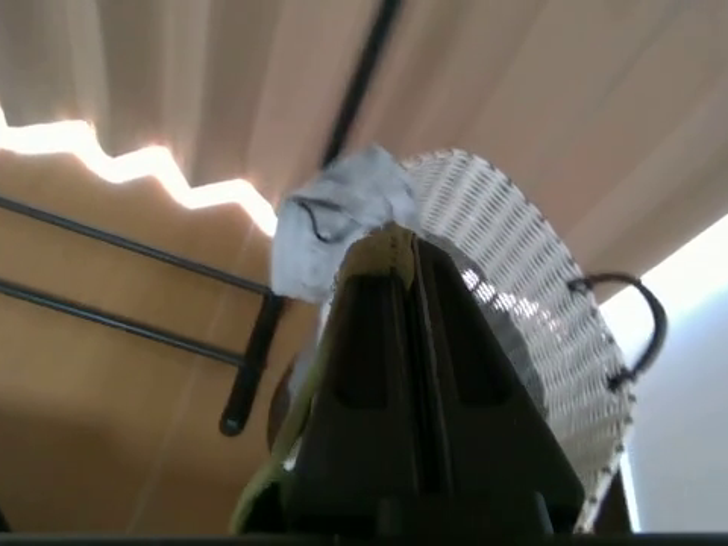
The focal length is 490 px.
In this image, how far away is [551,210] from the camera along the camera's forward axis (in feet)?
3.508

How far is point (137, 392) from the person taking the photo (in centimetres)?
73.9

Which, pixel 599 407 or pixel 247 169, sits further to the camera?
pixel 247 169

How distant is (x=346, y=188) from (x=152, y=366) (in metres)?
0.482

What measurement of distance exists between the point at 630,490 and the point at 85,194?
1137 millimetres

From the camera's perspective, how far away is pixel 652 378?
964 mm

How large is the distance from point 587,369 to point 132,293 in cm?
68.9

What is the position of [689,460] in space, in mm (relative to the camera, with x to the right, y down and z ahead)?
(557, 321, 835)

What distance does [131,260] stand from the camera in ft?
2.724

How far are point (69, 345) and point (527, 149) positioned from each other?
0.860 meters

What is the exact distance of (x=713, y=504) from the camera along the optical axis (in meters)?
0.775

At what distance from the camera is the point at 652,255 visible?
1015 millimetres

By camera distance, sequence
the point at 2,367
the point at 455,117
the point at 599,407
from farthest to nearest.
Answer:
the point at 455,117, the point at 2,367, the point at 599,407

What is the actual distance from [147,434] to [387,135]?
0.651 m

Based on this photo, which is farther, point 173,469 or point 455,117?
point 455,117

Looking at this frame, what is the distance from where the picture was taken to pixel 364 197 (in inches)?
18.53

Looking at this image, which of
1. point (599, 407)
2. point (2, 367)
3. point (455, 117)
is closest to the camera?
point (599, 407)

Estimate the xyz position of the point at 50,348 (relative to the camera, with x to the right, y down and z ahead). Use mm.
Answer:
(-463, 111, 727)

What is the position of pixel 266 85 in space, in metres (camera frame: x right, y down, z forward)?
(-0.169, -0.325, 0.856)

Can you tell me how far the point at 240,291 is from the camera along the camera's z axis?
0.892 metres

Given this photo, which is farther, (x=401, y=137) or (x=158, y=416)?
(x=401, y=137)

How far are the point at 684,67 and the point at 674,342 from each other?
49.7 centimetres

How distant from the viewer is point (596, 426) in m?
0.543
